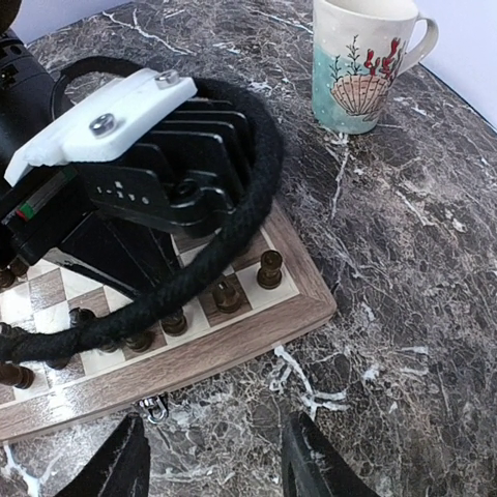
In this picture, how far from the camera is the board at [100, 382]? 8.6 inches.
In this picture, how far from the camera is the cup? 9.0 inches.
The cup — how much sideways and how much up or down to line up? Right by 4.5 inches, up by 5.5 inches.
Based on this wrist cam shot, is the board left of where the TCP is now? Yep.
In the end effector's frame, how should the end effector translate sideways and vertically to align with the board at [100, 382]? Left by 3.0 inches, down by 3.4 inches.
